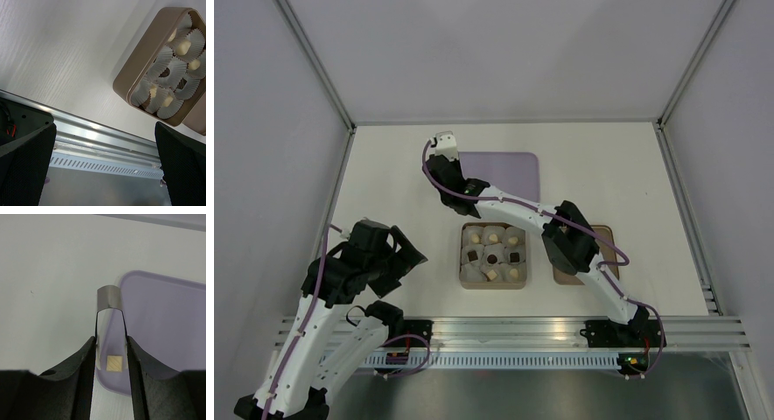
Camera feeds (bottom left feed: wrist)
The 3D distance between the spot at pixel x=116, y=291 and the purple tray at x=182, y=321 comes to 19.5 cm.
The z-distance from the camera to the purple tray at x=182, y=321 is 28.8 cm.
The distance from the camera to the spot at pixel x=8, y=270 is 36.1 cm.
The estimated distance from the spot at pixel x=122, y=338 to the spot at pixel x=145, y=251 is 19.6 cm.
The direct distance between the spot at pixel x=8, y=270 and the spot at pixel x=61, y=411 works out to 37.6 cm.
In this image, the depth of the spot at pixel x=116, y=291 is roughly 14.5 cm.
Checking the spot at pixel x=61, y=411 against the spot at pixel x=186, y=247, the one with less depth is the spot at pixel x=61, y=411.
